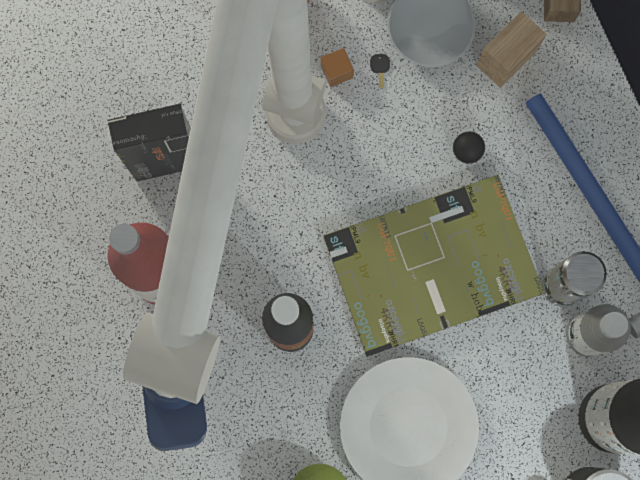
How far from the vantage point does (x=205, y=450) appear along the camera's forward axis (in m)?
1.430

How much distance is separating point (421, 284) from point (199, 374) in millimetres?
576

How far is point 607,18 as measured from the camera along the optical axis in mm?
2123

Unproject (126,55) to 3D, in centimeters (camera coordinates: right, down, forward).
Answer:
(-26.2, -25.0, 151.8)

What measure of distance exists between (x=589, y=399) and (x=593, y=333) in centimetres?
10.4

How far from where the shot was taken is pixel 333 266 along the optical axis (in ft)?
4.822

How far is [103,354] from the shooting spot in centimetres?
145.0

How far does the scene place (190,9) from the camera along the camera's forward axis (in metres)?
1.530

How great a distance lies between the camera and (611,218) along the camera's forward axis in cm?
145.5

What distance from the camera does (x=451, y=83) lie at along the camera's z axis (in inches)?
59.53

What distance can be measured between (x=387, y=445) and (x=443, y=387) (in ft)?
0.337

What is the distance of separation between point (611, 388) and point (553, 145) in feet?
1.108

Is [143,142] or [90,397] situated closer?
[143,142]

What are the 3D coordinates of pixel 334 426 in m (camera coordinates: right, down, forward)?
(0.019, 0.239, 1.435)

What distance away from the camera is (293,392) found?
1.442m

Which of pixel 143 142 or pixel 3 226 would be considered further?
pixel 3 226
